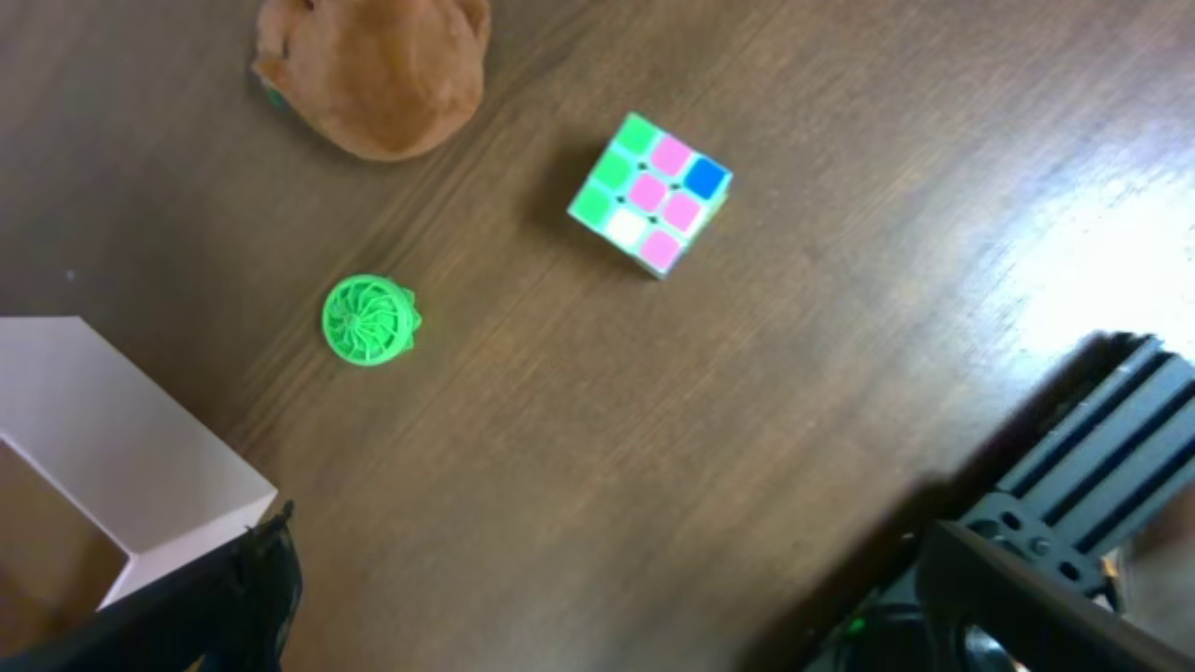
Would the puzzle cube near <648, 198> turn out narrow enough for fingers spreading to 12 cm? yes
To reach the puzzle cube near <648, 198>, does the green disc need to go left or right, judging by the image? right
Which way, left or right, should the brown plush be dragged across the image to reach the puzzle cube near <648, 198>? right
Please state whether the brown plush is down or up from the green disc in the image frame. up
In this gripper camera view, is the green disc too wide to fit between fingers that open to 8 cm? no
